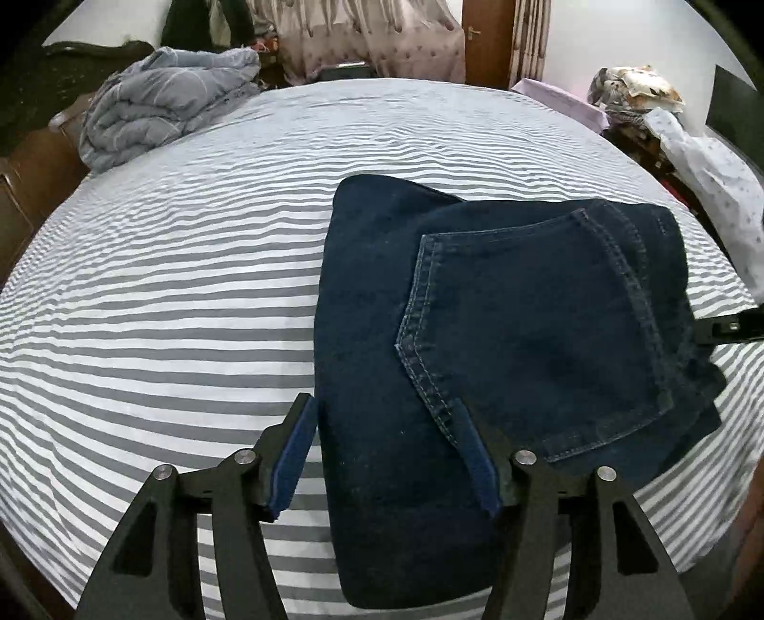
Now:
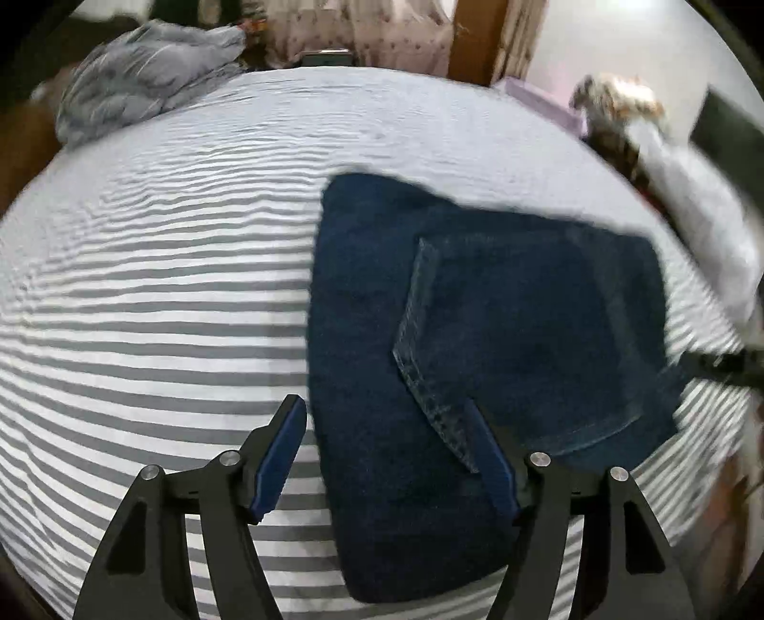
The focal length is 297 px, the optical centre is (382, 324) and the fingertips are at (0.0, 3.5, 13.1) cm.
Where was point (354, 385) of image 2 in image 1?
[359, 382]
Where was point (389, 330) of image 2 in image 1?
[394, 326]
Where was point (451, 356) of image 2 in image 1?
[455, 348]
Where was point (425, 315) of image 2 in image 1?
[428, 310]
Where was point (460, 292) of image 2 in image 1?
[463, 284]
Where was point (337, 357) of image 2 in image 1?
[344, 356]
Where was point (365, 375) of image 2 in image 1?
[370, 372]
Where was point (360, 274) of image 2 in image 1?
[365, 274]
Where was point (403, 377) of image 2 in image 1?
[407, 373]
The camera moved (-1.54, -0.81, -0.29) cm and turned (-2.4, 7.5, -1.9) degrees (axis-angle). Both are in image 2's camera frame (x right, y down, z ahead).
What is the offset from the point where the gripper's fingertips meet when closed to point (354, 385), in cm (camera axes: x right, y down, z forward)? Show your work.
Same point in image 1: (359, 382)
Lens distortion: small
Without the rotation = (359, 382) rotated by (2.4, -7.5, 1.9) degrees = (318, 369)
Shift in x = 318 - 354 = -36 px
Pixels from centre = 318 - 382 = -64 px
Depth = (focal length * move right - pixels from centre * move ahead) / shift = (297 * (-1.54) - (-64) * (-0.29)) / (-36) = (-457.38 - 18.56) / (-36) = -475.94 / (-36) = 13.2 cm
Right of the camera = (x - centre x) * depth / focal length = (354 - 382) * 13.2 / 297 = -1.2 cm
Down from the camera = (y - centre y) * depth / focal length = (385 - 324) * 13.2 / 297 = 2.7 cm
From the fingertips = (right, down, depth) - fingertips = (-1.2, 2.7, 13.2) - (0.0, 3.5, 13.1) = (-1.2, -0.8, 0.1) cm
Would closing now pinch that exact spot? yes
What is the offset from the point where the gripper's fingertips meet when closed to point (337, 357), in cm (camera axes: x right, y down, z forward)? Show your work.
Same point in image 1: (344, 356)
Lens distortion: small
Without the rotation = (344, 356) rotated by (2.4, -7.5, 1.9) degrees = (303, 342)
Shift in x = 303 - 337 = -34 px
Pixels from centre = 303 - 382 = -79 px
Depth = (focal length * move right - pixels from centre * move ahead) / shift = (297 * (-1.54) - (-79) * (-0.29)) / (-34) = (-457.38 - 22.91) / (-34) = -480.29 / (-34) = 14.1 cm
Right of the camera = (x - centre x) * depth / focal length = (337 - 382) * 14.1 / 297 = -2.1 cm
Down from the camera = (y - centre y) * depth / focal length = (357 - 324) * 14.1 / 297 = 1.6 cm
From the fingertips = (right, down, depth) - fingertips = (-2.1, 1.6, 14.1) - (0.0, 3.5, 13.1) = (-2.1, -1.9, 1.0) cm
Would closing now pinch that exact spot? no
